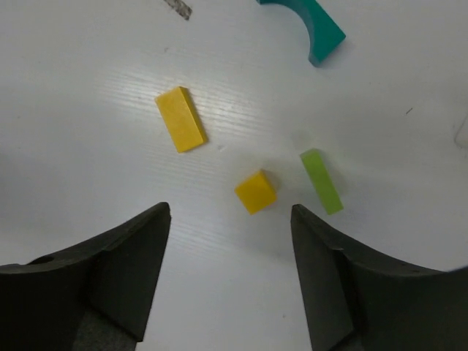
### Which answer, left or right, is the true side of the gripper where the lime-green block at x=311, y=157 sits in the camera view?
1) left
2) right
2) right

### To slide the lime-green block at x=311, y=157 to the horizontal centre of the photo, which way should it move, right or left?
1) left
2) right
1) left

